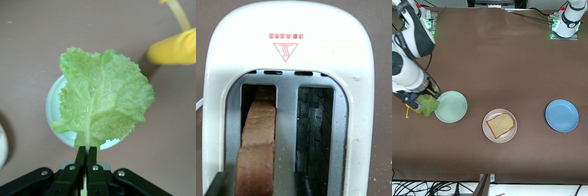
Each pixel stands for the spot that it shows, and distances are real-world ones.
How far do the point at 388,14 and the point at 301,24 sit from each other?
0.665ft

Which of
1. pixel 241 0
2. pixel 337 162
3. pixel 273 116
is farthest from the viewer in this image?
pixel 241 0

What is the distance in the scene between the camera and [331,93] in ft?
0.626

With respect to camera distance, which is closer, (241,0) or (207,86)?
(207,86)

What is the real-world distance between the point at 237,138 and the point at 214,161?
25mm

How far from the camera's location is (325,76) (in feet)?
0.613

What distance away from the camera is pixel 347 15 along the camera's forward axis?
0.185 meters

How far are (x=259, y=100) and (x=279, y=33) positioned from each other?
0.053 meters

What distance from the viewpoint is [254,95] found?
0.204 meters

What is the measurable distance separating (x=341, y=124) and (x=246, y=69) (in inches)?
3.10

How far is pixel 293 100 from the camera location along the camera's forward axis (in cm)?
19.0

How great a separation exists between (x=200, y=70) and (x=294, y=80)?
201 mm

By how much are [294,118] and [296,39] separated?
0.185ft

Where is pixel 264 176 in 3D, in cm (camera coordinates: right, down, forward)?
(-1.5, 3.9, 12.8)

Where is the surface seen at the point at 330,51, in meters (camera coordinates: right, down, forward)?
(0.025, -0.032, 0.180)

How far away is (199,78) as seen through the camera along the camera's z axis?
34.4cm

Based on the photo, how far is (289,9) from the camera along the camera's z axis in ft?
0.584

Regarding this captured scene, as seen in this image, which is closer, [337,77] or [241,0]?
[337,77]

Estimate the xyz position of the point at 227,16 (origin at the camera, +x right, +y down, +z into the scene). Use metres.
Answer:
(-0.048, -0.059, 0.183)

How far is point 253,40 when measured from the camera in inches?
7.02

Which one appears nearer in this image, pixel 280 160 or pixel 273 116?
pixel 273 116

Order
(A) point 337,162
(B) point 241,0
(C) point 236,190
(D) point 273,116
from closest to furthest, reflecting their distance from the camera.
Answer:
1. (C) point 236,190
2. (D) point 273,116
3. (A) point 337,162
4. (B) point 241,0

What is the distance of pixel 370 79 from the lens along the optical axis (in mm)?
186
